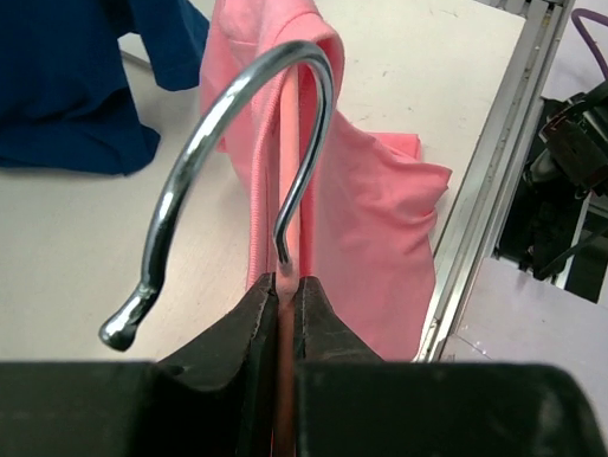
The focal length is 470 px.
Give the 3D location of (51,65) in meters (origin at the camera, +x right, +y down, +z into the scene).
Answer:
(-0.228, -0.147, 0.418)

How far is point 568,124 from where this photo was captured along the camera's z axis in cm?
38.1

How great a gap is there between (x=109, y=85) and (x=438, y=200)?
0.343 metres

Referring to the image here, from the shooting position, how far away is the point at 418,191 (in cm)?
45.4

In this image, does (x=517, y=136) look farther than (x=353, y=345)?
Yes

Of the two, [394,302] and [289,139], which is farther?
[394,302]

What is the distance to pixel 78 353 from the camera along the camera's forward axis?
45.9cm

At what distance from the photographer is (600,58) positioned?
53.4cm

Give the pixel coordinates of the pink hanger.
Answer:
[292,147]

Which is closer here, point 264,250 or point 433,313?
point 264,250

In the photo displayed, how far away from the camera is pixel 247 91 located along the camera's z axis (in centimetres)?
9.5

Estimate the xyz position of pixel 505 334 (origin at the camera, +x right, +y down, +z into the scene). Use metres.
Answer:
(0.200, 0.105, 0.455)

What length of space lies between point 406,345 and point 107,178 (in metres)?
0.367

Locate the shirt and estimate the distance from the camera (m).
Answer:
[374,217], 0.439 m

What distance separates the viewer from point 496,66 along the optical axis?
0.553 meters

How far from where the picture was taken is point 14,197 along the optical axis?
20.15 inches

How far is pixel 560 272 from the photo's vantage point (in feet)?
1.539

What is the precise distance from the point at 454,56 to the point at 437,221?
0.704ft

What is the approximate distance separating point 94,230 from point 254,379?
1.548 feet
